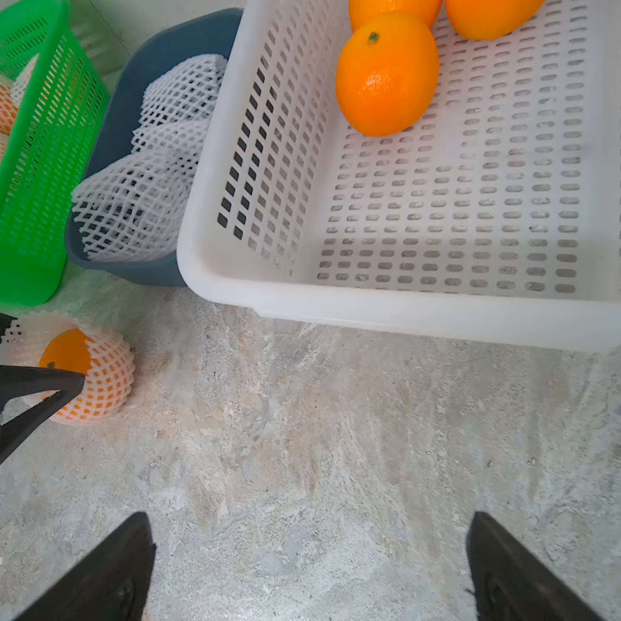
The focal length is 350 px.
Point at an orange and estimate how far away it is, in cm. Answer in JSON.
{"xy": [390, 61], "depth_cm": 24.3}
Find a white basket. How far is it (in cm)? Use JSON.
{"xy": [590, 192], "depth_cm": 22.4}
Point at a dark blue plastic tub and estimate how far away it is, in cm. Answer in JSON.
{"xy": [204, 35], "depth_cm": 34.6}
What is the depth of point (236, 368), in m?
0.294
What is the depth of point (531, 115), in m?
0.252
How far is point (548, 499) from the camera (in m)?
0.196
